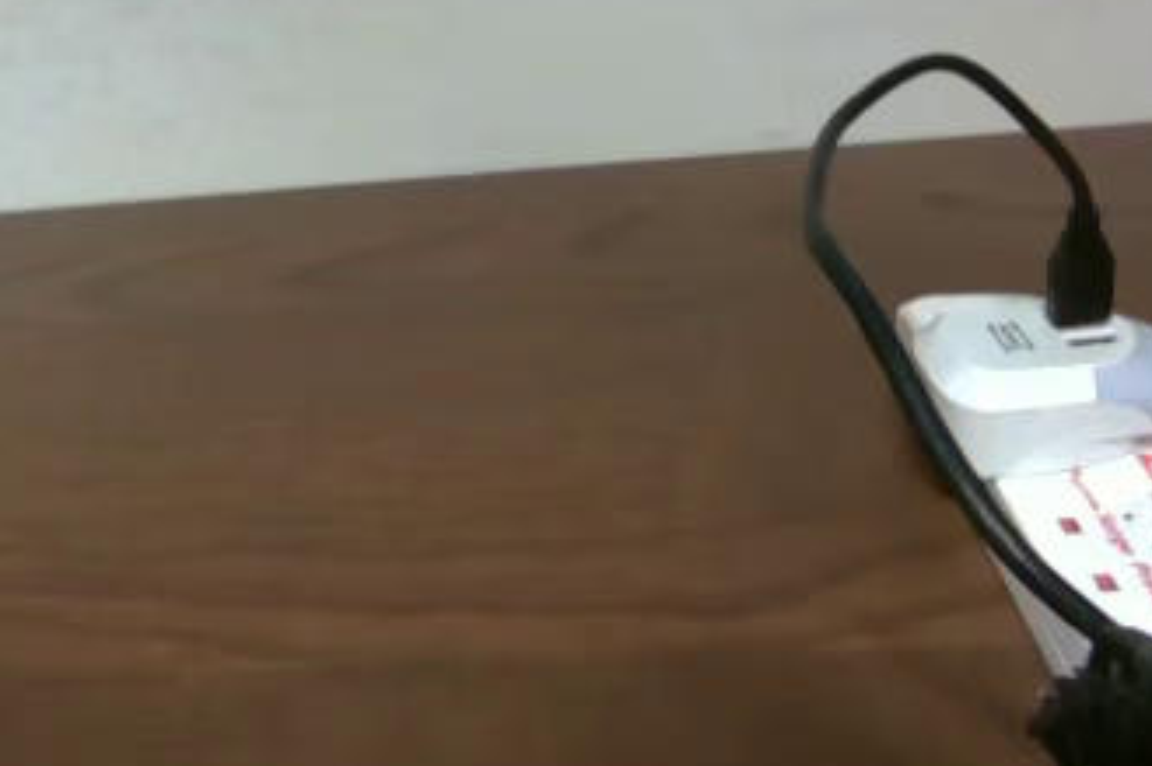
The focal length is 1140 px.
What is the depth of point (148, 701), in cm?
31.9
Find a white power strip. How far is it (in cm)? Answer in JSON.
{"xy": [1059, 396], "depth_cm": 31.0}
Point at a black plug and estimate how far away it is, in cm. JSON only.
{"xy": [1083, 267], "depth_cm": 32.0}
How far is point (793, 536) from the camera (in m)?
0.348
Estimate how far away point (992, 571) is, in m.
0.326
